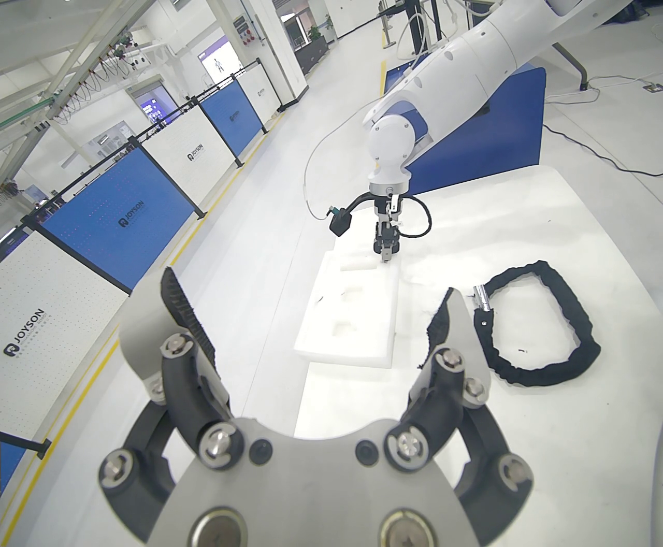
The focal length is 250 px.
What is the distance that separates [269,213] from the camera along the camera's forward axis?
2.58m

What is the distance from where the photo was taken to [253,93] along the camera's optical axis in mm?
4824

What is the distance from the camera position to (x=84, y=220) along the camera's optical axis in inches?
88.16

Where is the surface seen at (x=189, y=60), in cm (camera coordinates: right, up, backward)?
(-288.0, 490.5, -527.4)

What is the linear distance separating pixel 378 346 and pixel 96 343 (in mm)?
2945

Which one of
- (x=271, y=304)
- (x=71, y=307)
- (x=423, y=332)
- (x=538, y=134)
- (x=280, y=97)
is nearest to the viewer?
(x=423, y=332)

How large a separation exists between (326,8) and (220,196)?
5978 millimetres

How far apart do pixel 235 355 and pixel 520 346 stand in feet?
4.70

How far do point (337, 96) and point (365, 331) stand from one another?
521.0 centimetres

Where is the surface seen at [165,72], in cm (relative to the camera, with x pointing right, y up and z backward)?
(-344.8, 467.2, -528.6)

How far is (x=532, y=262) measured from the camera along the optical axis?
0.47m

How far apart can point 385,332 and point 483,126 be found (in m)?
0.63

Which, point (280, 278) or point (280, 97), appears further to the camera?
point (280, 97)

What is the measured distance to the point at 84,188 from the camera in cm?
226.5

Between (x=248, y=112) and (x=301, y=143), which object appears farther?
(x=248, y=112)

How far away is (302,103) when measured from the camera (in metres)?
5.34

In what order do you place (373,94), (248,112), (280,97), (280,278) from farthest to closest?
(280,97)
(248,112)
(373,94)
(280,278)

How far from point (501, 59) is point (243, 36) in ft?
21.75

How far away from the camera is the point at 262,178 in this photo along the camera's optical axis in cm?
338.0

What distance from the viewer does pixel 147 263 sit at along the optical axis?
2.75 metres

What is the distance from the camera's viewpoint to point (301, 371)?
1.24m

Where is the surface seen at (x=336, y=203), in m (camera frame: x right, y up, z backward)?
(0.168, 0.640, -2.129)

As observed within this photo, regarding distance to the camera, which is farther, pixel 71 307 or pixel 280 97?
pixel 280 97
